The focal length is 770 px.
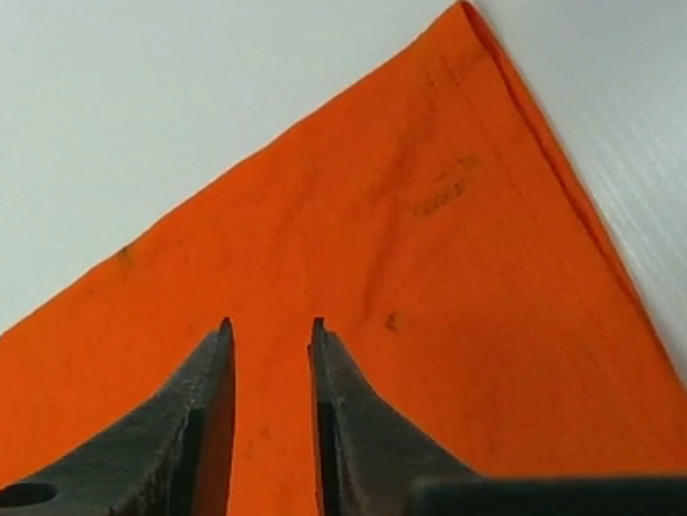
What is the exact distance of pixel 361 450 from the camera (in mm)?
88

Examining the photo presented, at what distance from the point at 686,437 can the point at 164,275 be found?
20.8 cm

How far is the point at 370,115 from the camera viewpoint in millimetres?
271

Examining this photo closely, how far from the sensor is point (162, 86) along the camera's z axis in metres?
0.320

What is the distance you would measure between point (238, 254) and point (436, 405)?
3.90 inches

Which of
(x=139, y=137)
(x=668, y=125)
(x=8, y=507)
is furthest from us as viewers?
(x=139, y=137)

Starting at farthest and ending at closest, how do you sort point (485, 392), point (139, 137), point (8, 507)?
point (139, 137) → point (485, 392) → point (8, 507)

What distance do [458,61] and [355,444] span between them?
187 mm

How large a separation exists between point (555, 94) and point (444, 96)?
0.036 metres

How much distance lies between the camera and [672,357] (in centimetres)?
22.8

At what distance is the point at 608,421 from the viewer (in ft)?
0.776

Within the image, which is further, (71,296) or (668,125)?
(71,296)

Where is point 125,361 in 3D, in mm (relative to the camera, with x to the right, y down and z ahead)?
(-99, 47, 342)

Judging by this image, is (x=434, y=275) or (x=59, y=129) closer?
(x=434, y=275)

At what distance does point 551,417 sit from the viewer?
0.246 meters

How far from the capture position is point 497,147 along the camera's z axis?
0.248 m

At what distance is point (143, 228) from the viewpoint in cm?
33.1

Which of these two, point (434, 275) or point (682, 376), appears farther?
point (434, 275)

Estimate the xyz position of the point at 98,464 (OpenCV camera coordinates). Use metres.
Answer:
(-0.027, 0.023, 0.084)

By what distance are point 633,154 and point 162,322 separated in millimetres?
201

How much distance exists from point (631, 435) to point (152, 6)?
24.7cm

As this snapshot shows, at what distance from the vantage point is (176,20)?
31.3 centimetres

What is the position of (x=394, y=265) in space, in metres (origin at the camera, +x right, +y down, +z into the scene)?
(0.017, 0.003, 0.270)
